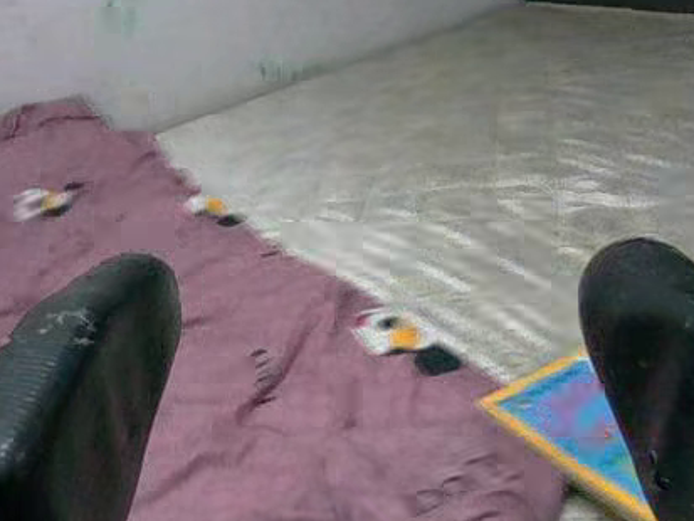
So which is further, pixel (x=434, y=221) or pixel (x=536, y=463)?
Pixel (x=434, y=221)
Depth to pixel (x=567, y=145), please.
1085 millimeters
Which one is closer up, pixel (x=227, y=318) or pixel (x=42, y=133)?
Pixel (x=227, y=318)
Which one is less deep in the scene, pixel (x=99, y=160) or pixel (x=165, y=484)?
Pixel (x=165, y=484)
Checking: how far is pixel (x=227, y=318) from pixel (x=434, y=221)?
321 millimeters
Estimate, in the real 3D scene, the distance from pixel (x=536, y=463) to pixel (x=99, y=160).
963 millimeters
